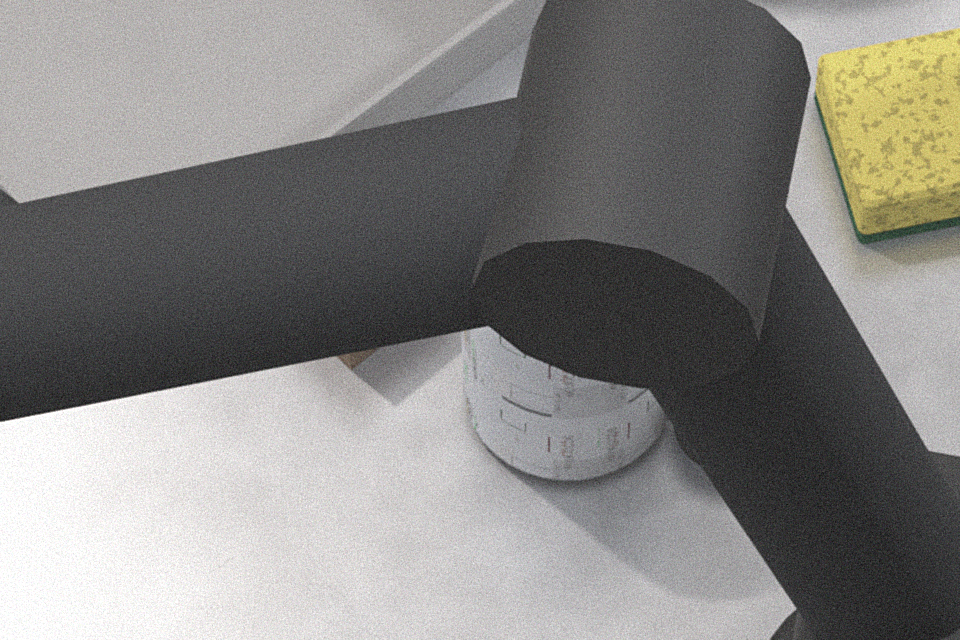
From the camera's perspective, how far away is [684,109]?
3.663ft

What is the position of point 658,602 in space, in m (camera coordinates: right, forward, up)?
(0.061, 1.463, -0.097)

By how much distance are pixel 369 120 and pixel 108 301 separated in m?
0.377

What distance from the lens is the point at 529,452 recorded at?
57.82 inches

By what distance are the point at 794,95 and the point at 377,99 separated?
15.62 inches

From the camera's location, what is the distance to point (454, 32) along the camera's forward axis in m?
1.573

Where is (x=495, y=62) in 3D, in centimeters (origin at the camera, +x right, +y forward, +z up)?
(0.6, 156.9, 9.5)

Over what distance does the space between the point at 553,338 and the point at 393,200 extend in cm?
5.7

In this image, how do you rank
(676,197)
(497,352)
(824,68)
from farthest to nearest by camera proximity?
(824,68) > (497,352) > (676,197)

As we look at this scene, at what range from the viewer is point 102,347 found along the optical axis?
1.169 meters

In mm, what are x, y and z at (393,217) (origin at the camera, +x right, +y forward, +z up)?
(-23, 1139, 27)

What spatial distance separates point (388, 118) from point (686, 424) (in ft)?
1.179

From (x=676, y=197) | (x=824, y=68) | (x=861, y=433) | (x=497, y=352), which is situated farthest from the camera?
(x=824, y=68)

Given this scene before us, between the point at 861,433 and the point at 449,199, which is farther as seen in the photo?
the point at 861,433

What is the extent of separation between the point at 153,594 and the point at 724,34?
41.6cm

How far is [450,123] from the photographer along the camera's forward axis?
3.770 feet

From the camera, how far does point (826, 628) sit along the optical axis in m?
1.303

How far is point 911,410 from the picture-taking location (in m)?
1.498

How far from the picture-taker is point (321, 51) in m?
1.569

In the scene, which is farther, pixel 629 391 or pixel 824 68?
pixel 824 68

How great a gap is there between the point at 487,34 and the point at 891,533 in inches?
13.97

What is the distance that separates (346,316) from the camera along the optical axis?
115.3cm

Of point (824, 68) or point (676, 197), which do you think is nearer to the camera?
point (676, 197)
